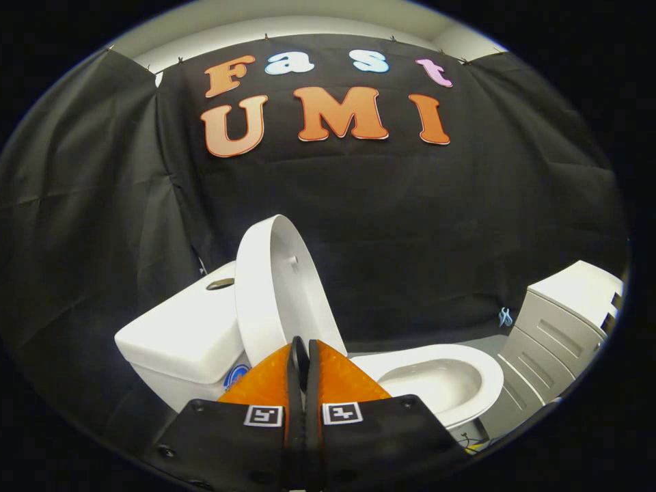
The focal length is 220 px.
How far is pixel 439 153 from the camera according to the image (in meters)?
0.86

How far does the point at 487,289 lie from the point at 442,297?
0.32m

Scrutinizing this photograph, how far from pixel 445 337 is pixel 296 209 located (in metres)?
1.15

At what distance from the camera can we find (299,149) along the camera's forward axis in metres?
0.84

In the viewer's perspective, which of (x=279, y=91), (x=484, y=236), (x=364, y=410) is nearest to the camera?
(x=364, y=410)

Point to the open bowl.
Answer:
(430, 383)

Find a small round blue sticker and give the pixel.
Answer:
(236, 374)

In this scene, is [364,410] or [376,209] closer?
[364,410]

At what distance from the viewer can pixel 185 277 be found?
0.84 metres

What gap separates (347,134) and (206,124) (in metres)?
0.65

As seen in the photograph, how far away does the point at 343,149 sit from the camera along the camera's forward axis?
0.85 metres

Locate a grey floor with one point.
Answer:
(492,345)

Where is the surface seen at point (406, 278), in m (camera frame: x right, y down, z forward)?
(0.373, 0.170, 0.997)

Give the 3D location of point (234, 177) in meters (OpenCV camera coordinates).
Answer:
(-0.396, -0.346, 0.863)

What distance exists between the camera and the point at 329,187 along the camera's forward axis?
34.94 inches

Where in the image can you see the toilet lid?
[280, 287]

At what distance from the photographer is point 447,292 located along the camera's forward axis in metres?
1.02

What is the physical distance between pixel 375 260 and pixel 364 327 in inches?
16.11

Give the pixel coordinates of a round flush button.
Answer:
(220, 283)

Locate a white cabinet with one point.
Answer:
(557,328)

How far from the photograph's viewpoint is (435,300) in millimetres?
1028

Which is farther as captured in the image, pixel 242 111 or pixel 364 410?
pixel 242 111

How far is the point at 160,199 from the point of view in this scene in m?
0.75
